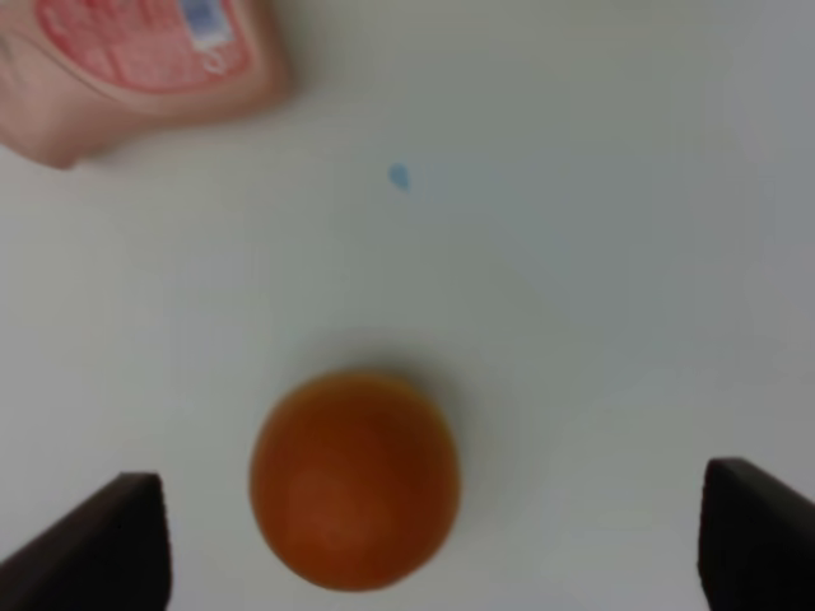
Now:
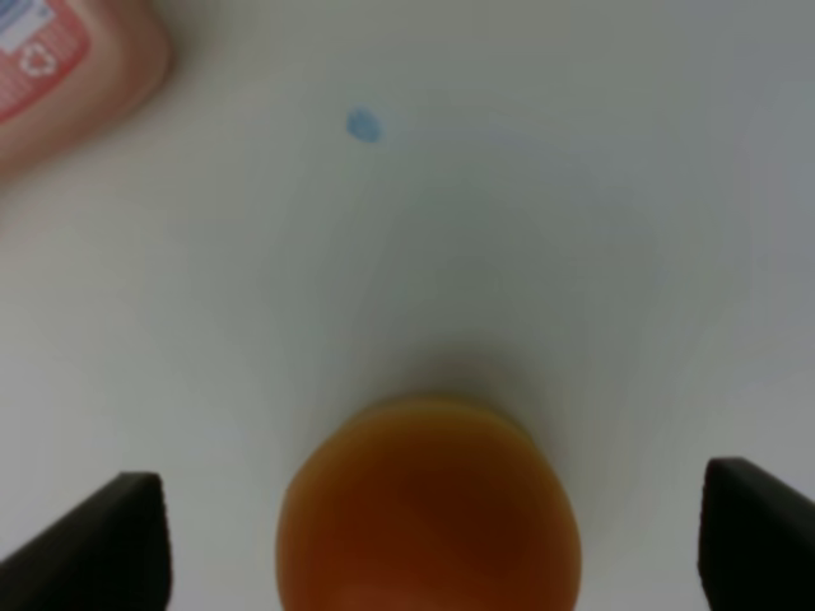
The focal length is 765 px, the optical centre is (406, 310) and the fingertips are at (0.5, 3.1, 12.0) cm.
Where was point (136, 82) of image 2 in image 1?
[267, 97]
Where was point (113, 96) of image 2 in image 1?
[251, 100]
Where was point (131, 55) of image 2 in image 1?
[271, 80]
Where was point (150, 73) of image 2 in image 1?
[277, 95]
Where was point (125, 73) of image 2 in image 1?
[263, 89]
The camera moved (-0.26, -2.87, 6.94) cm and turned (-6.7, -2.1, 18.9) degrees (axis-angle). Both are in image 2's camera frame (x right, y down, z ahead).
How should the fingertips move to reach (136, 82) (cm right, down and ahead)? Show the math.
Match in image 1: (267, 97)
Lens distortion: small
Corrected for the turn = (267, 97) rotated by (6.7, 2.1, -18.9) degrees = (213, 55)
Parallax in x = 213 - 136 = 77 px
Pixels from centre = 213 - 406 = -193 px
Depth = (focal length * move right - pixels from centre * move ahead) / parallax = (765 * (-0.26) - (-193) * 6.94) / 77 = (-198.9 - (-1339.42)) / 77 = 1140.52 / 77 = 14.8 cm
Right of the camera = (x - centre x) * depth / focal length = (136 - 406) * 14.8 / 765 = -5.2 cm
Down from the camera = (y - centre y) * depth / focal length = (82 - 310) * 14.8 / 765 = -4.4 cm
Offset = (right, down, depth) - fingertips = (-5.2, -4.4, 14.8) - (0.5, 3.1, 12.0) = (-5.7, -7.5, 2.8) cm
Between the fingers? no
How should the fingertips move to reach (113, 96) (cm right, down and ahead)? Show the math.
Match in image 1: (251, 100)
Lens distortion: small
Corrected for the turn = (251, 100) rotated by (6.7, 2.1, -18.9) degrees = (199, 64)
Parallax in x = 199 - 113 = 86 px
Pixels from centre = 199 - 406 = -207 px
Depth = (focal length * move right - pixels from centre * move ahead) / parallax = (765 * (-0.26) - (-207) * 6.94) / 86 = (-198.9 - (-1436.58)) / 86 = 1237.68 / 86 = 14.4 cm
Right of the camera = (x - centre x) * depth / focal length = (113 - 406) * 14.4 / 765 = -5.5 cm
Down from the camera = (y - centre y) * depth / focal length = (96 - 310) * 14.4 / 765 = -4.0 cm
Offset = (right, down, depth) - fingertips = (-5.5, -4.0, 14.4) - (0.5, 3.1, 12.0) = (-6.0, -7.1, 2.4) cm
Between the fingers? no
